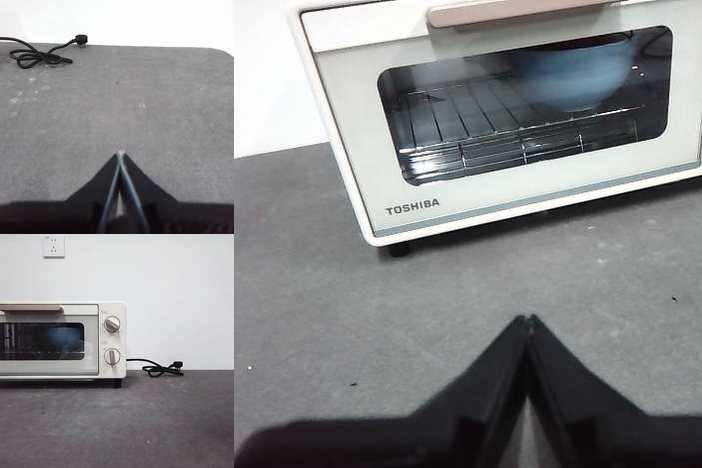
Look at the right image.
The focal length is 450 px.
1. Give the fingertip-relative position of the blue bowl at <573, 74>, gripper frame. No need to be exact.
0.04 m to the right, 0.07 m up, 0.26 m forward
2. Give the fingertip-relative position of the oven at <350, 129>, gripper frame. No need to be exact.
0.13 m to the left, 0.03 m up, 0.23 m forward
